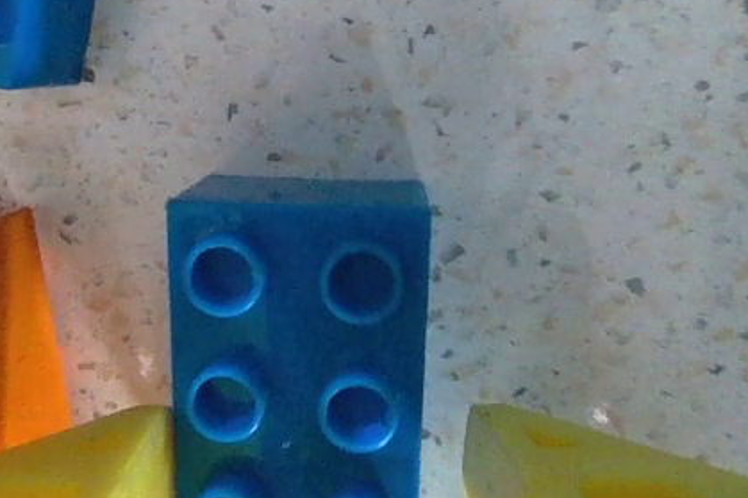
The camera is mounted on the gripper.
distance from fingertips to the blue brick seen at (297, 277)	1.0 inches
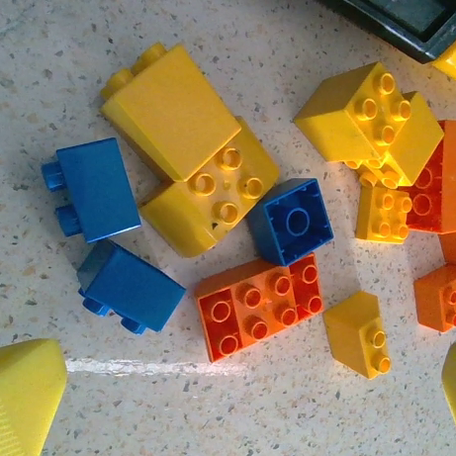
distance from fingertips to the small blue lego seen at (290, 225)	3.8 inches
